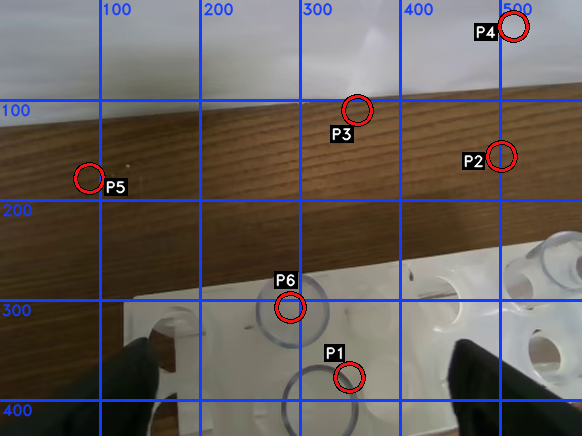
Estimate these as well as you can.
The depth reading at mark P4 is 24.6 cm.
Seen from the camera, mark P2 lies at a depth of 27.2 cm.
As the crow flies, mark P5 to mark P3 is 18.0 cm.
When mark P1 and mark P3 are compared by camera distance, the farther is mark P3.
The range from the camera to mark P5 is 23.9 cm.
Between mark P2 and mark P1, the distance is 21.7 cm.
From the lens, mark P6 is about 12.7 cm away.
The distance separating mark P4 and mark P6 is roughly 24.0 cm.
